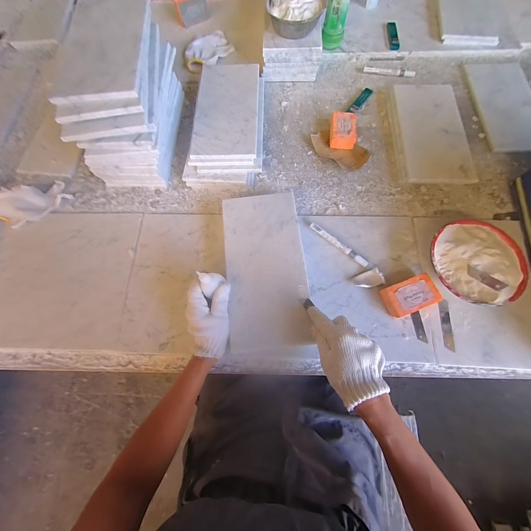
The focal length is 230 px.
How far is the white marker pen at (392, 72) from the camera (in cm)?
65.6
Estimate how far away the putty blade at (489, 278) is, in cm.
40.2
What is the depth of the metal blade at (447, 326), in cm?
45.1
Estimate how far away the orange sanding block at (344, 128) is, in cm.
58.7
